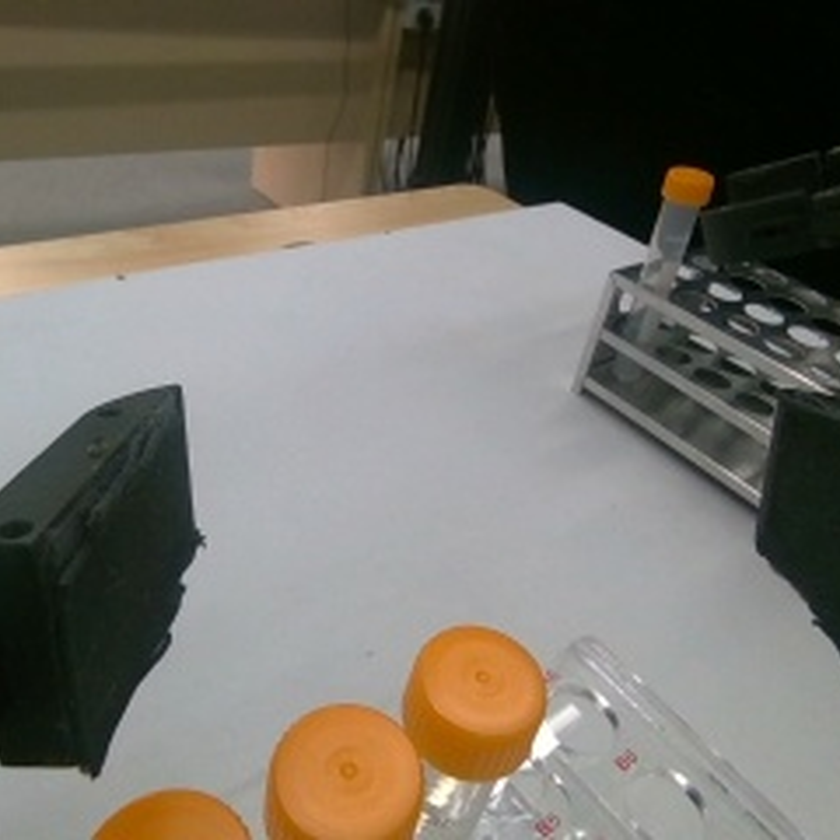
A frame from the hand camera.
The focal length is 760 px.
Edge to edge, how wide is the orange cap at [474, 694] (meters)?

0.019 meters

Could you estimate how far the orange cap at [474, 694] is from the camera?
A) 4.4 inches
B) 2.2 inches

A

